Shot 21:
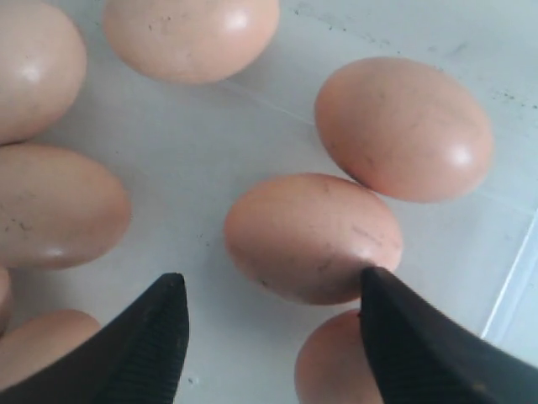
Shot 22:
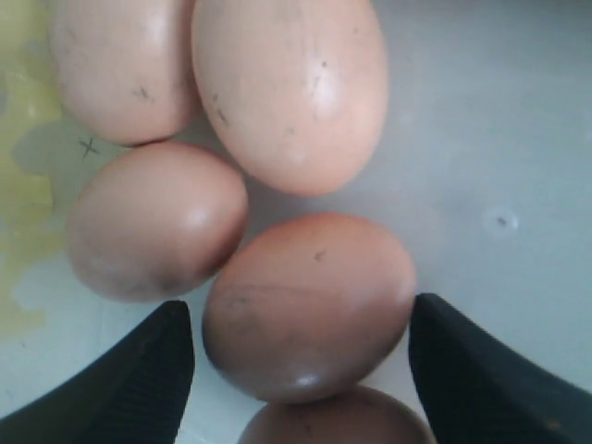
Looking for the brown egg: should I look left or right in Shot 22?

Left

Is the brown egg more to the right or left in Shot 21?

Right

